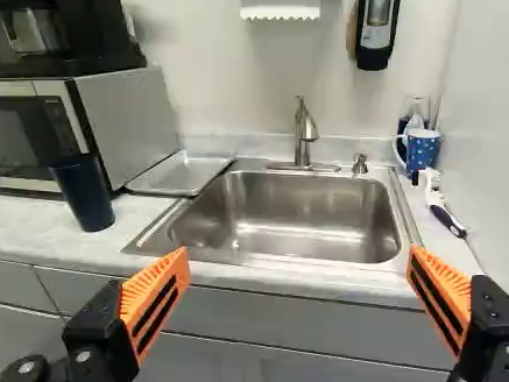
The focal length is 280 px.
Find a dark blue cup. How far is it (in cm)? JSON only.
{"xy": [85, 191], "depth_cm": 58.3}
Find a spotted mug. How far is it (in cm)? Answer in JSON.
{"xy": [421, 150], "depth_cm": 78.5}
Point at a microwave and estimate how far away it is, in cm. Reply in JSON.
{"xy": [47, 127], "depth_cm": 64.2}
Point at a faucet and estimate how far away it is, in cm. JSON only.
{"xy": [306, 132], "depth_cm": 70.7}
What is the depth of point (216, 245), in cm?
85.9
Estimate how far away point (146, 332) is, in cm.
13.0
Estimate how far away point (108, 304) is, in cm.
11.9
